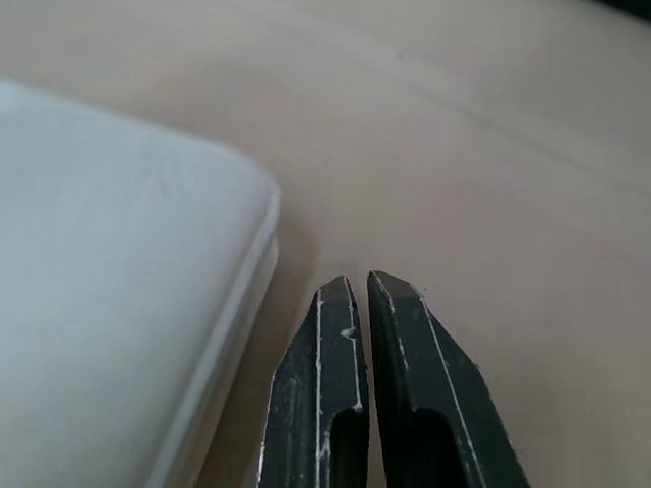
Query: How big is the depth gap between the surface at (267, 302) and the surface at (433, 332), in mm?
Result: About 26 mm
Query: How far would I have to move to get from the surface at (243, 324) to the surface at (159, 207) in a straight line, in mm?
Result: About 33 mm
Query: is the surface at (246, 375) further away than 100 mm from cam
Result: No
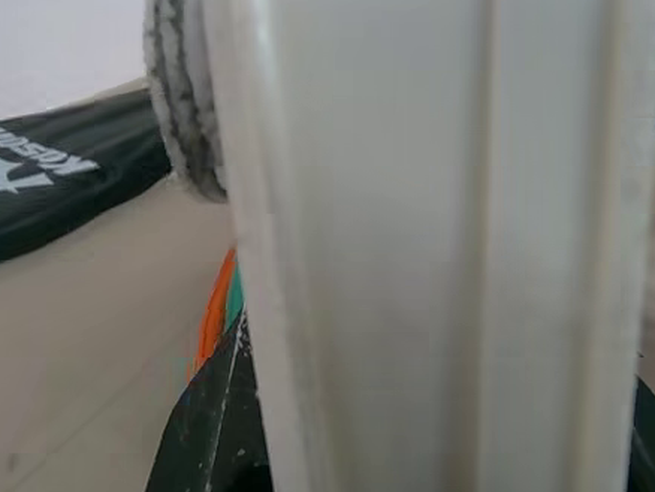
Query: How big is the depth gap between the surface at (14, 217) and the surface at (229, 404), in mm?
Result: About 408 mm
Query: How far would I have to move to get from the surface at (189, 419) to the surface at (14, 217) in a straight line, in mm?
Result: About 474 mm
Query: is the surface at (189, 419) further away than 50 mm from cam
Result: Yes
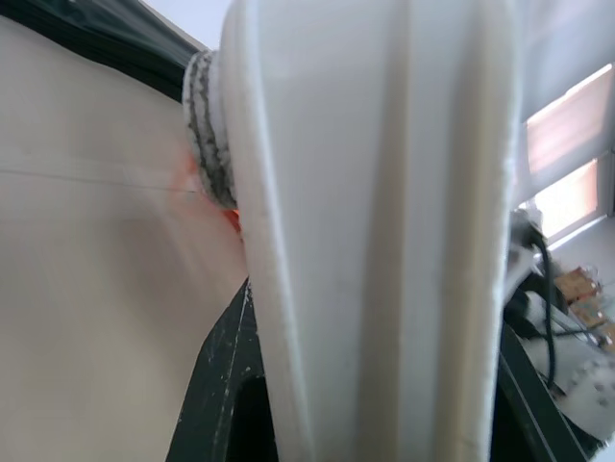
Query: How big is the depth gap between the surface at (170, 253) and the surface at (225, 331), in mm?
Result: About 252 mm
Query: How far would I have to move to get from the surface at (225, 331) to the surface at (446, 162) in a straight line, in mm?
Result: About 47 mm
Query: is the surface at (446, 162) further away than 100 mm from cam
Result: No
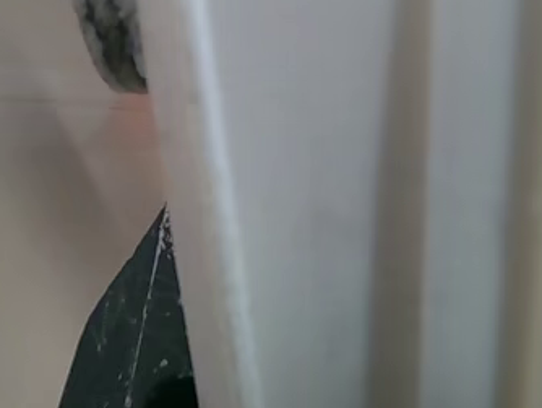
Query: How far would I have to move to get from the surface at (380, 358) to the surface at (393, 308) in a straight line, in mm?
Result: About 5 mm
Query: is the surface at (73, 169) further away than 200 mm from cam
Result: Yes
